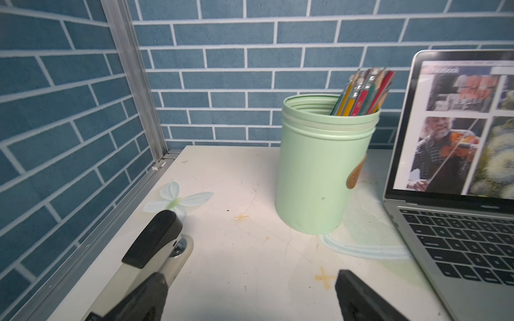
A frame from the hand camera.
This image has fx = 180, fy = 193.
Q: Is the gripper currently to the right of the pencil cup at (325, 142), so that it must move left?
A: no
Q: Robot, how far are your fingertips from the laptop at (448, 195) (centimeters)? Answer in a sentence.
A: Measured from the fingertips, the laptop at (448, 195) is 36.1 cm away.
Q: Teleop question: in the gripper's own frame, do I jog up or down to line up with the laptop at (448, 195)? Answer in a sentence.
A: To aim directly at the laptop at (448, 195), the end effector must shift, in its own frame, down.
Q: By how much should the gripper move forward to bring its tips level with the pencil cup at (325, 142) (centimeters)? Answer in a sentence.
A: The along-axis distance from the fingertips to the pencil cup at (325, 142) works out to 11.8 cm.
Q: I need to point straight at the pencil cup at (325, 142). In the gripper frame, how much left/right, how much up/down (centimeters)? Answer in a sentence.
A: In the gripper frame, pointing the fingers straight at the pencil cup at (325, 142) calls for a shift of 7.7 cm to the right and 2.9 cm up.
